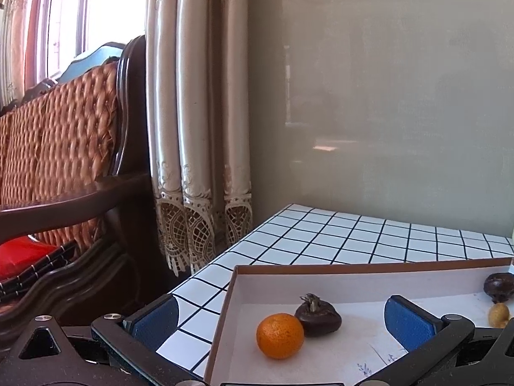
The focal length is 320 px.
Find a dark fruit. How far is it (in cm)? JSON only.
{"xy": [319, 317], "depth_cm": 26.9}
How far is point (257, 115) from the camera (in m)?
0.64
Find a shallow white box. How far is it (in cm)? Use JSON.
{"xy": [361, 347], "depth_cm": 25.8}
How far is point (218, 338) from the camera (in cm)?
21.7
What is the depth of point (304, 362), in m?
0.24
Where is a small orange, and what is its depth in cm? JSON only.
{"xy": [281, 331], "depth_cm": 24.1}
